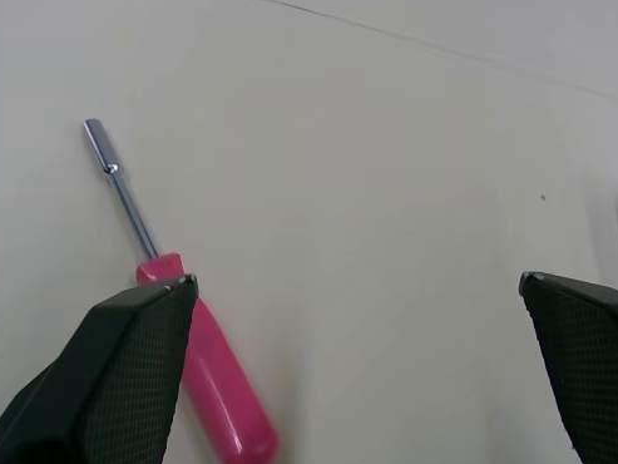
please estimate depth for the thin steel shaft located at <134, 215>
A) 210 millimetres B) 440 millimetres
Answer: A) 210 millimetres
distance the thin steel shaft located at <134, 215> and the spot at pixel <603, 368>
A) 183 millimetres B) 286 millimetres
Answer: A) 183 millimetres
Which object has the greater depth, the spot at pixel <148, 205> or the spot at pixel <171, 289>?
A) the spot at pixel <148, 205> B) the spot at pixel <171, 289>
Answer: A) the spot at pixel <148, 205>
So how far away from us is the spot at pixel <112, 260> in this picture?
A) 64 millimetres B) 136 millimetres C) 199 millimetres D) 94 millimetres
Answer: C) 199 millimetres
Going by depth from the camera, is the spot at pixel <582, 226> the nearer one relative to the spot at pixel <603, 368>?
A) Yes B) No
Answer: B) No
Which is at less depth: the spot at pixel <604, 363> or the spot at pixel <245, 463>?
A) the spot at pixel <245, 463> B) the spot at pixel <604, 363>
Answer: B) the spot at pixel <604, 363>
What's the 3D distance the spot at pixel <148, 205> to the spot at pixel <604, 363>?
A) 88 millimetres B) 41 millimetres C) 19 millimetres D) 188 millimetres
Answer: D) 188 millimetres
